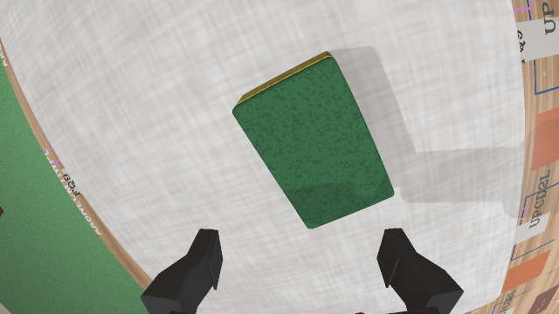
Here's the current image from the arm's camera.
depth of the sponge at column 315, row 141 14.4 centimeters
How far does point column 382, row 155 lie from the point of view of this shot? 17.4 centimeters
Which would the camera see as farther away: point column 191, row 118 or point column 476, row 276? point column 476, row 276
Which of the two, point column 419, row 235 or point column 226, row 307, is further from the camera? point column 226, row 307
How far does the camera sit from point column 318, row 153? 14.7 centimeters
Estimate depth: point column 174, row 21. 14.4 centimeters
From point column 174, row 21, how far is the sponge at column 315, row 141? 10.4 centimeters
